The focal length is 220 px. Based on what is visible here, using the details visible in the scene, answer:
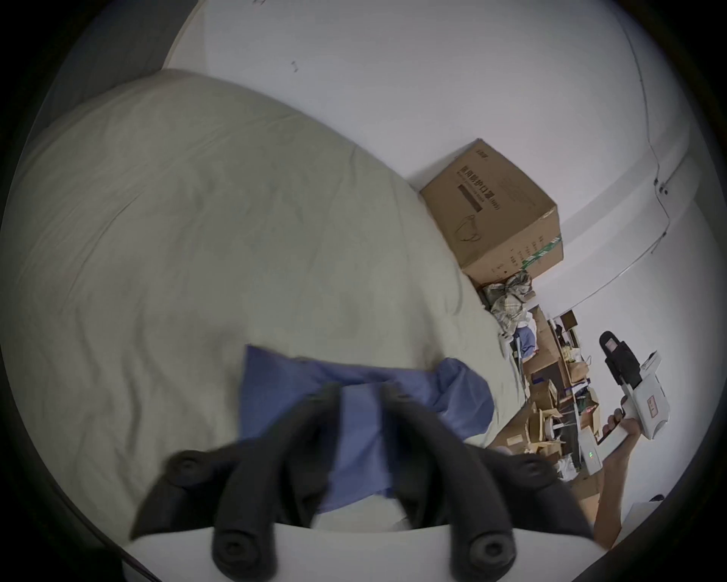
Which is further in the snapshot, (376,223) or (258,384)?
(376,223)

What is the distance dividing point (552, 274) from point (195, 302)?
3.290 m

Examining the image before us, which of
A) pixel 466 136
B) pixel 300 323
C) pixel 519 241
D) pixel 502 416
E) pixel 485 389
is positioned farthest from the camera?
pixel 466 136

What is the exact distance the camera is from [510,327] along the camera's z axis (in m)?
0.828

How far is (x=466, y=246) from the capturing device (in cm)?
85.0

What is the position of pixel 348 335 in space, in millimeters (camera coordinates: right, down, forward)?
(-20, 56, 272)

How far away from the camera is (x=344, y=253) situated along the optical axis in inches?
13.92

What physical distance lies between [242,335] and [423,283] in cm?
41.1

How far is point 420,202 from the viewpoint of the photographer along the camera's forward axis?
0.988 m

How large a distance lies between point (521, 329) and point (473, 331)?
2.199 feet

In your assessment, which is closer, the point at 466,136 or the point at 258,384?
the point at 258,384

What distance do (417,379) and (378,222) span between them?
369 mm

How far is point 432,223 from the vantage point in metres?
0.912

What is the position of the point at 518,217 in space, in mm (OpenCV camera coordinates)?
(617, -297, 677)

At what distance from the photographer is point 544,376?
1.974 meters

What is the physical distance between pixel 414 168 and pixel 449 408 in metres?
1.157

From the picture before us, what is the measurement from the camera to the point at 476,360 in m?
0.509

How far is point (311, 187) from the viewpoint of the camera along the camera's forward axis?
1.287 ft

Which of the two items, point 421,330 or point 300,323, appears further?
point 421,330

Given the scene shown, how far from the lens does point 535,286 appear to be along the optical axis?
2.217 meters

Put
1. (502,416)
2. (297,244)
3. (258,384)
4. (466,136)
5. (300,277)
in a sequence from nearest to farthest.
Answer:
(258,384), (300,277), (297,244), (502,416), (466,136)

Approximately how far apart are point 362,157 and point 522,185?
2.272 ft

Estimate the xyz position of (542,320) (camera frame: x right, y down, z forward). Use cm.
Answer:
(151.3, 24.7, 140.4)
